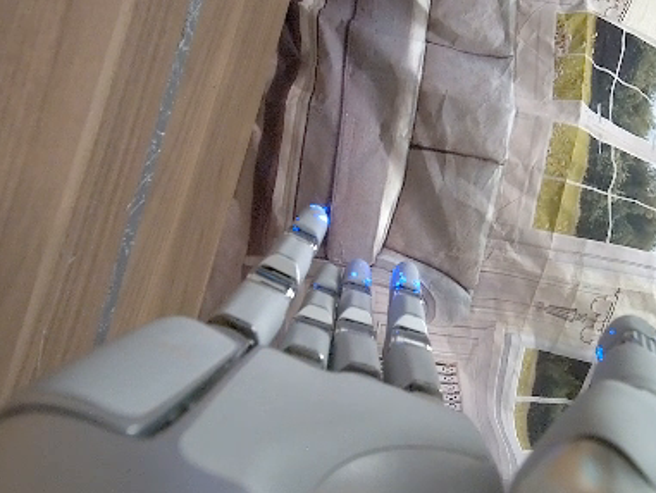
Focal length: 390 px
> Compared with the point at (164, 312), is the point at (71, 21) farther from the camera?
Nope.
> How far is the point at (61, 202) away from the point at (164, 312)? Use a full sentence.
Going straight from the point at (61, 202) to the point at (164, 312) covers 0.224 m.
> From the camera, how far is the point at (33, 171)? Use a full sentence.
From the look of it, the point at (33, 171) is 0.232 m from the camera.
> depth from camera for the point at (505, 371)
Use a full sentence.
The point at (505, 371) lies at roughly 0.587 m from the camera.
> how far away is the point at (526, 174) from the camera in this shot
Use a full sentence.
The camera sees the point at (526, 174) at a depth of 0.545 m.
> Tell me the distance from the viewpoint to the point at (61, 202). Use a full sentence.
The point at (61, 202) is at a depth of 0.258 m.
